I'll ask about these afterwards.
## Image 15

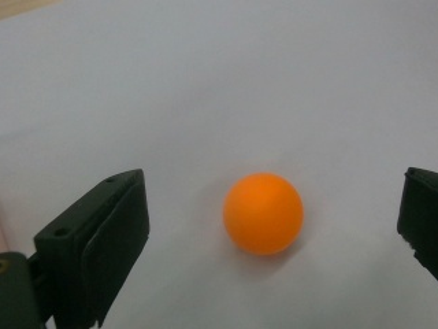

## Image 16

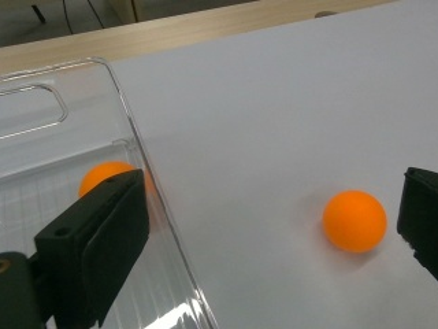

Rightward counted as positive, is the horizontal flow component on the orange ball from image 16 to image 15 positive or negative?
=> Negative.
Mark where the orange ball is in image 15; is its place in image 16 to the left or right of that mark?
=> Right.
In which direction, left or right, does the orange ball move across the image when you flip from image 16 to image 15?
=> Left.
